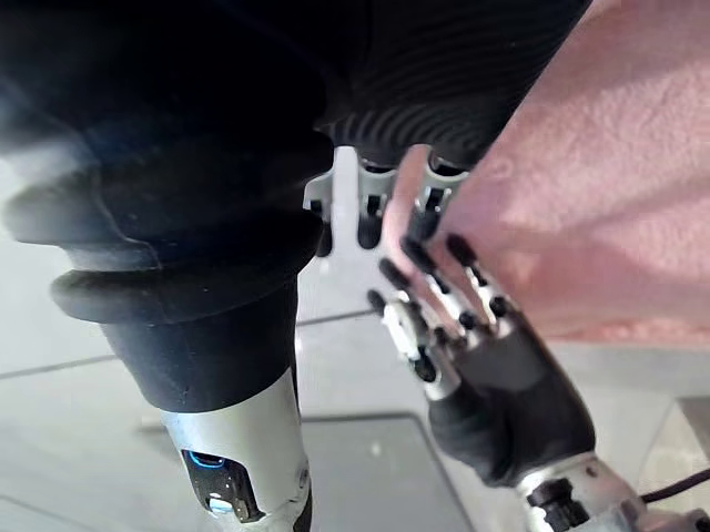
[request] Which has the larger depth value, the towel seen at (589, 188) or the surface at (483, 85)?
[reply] The towel seen at (589, 188) is further away.
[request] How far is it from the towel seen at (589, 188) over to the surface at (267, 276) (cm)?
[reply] Estimated: 26.7 cm.
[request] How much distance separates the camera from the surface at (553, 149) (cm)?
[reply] Looks like 23.1 cm.
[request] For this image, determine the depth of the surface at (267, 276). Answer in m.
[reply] Around 0.062 m.
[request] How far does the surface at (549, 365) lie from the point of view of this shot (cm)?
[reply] Somewhere near 23.8 cm.
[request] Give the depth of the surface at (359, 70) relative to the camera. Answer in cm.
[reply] Roughly 6.4 cm.
